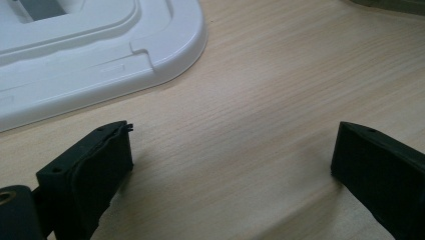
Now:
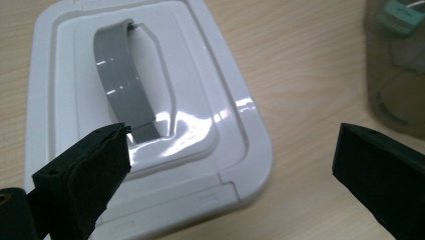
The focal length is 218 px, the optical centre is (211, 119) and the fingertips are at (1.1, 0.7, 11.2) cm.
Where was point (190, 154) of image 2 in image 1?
[100, 27]
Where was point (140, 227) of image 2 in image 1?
[20, 103]
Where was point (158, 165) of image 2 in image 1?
[58, 40]
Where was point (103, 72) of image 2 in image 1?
out of view
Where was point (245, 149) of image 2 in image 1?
[170, 19]
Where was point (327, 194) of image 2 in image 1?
[275, 70]
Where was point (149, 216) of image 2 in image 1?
[36, 90]
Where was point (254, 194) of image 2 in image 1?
[173, 62]
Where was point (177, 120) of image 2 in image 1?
out of view
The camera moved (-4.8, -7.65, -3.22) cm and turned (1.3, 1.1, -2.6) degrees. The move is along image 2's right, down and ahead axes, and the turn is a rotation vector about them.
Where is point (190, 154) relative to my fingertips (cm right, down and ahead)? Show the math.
In image 1: (100, 27)
Lens distortion: small
With the camera's turn undone = (100, 27) rotated by (-1.3, -1.1, 2.6) degrees = (100, 27)
Disparity in y = 27 - 154 = -127 px
Pixels from centre = 27 - 119 = -92 px
Depth = (focal length * move down - pixels from centre * move ahead) / disparity = (218 * (-7.65) - (-92) * (-3.22)) / (-127) = (-1667.7 - 296.24) / (-127) = -1963.94 / (-127) = 15.5 cm
Right of the camera = (x - centre x) * depth / focal length = (190 - 211) * 15.5 / 218 = -1.5 cm
Down from the camera = (y - centre y) * depth / focal length = (154 - 119) * 15.5 / 218 = 2.5 cm
From the fingertips = (right, down, depth) - fingertips = (-1.5, 2.5, 15.5) - (1.1, 0.7, 11.2) = (-2.6, 1.8, 4.3) cm
Between the fingers? no
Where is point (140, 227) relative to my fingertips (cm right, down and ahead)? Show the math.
In image 1: (20, 103)
Lens distortion: small
With the camera's turn undone = (20, 103) rotated by (-1.3, -1.1, 2.6) degrees = (14, 99)
Disparity in y = 99 - 227 = -128 px
Pixels from centre = 99 - 119 = -20 px
Depth = (focal length * move down - pixels from centre * move ahead) / disparity = (218 * (-7.65) - (-20) * (-3.22)) / (-128) = (-1667.7 - 64.4) / (-128) = -1732.1 / (-128) = 13.5 cm
Right of the camera = (x - centre x) * depth / focal length = (140 - 211) * 13.5 / 218 = -4.4 cm
Down from the camera = (y - centre y) * depth / focal length = (227 - 119) * 13.5 / 218 = 6.7 cm
From the fingertips = (right, down, depth) - fingertips = (-4.4, 6.7, 13.5) - (1.1, 0.7, 11.2) = (-5.5, 6.0, 2.3) cm
Between the fingers? no
